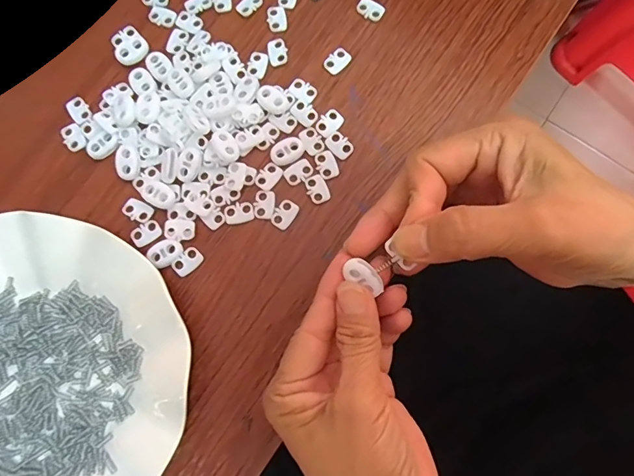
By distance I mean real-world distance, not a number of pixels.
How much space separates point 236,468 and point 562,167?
0.23m

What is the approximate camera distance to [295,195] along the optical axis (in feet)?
0.94

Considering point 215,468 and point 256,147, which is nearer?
point 215,468

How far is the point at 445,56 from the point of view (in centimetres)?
30.4

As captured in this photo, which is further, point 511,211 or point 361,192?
point 361,192

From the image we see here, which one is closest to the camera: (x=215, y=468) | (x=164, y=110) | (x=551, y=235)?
(x=551, y=235)

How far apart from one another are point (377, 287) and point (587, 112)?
84.2cm

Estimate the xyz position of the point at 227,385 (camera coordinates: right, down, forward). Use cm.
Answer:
(-5.3, 8.8, 26.3)

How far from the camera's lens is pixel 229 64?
0.30 m

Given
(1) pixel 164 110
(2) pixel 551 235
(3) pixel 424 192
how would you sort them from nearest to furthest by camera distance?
(2) pixel 551 235 < (3) pixel 424 192 < (1) pixel 164 110

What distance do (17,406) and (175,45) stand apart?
0.25 m

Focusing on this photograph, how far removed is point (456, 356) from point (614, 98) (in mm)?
730

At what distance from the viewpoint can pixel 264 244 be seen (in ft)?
0.92

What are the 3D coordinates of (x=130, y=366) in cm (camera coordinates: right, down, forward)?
(-10.9, 7.5, 25.8)

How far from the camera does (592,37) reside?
787 millimetres

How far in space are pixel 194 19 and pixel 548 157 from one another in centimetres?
25.0

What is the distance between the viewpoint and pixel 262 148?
291 mm

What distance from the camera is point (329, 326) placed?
0.22 m

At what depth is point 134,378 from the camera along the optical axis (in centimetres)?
25.5

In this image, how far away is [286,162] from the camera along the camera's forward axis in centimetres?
28.7

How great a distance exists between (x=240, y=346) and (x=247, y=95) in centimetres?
16.2

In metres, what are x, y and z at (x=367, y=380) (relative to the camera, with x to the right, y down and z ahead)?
(0.023, 0.064, 0.198)

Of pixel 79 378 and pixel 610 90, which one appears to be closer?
pixel 79 378
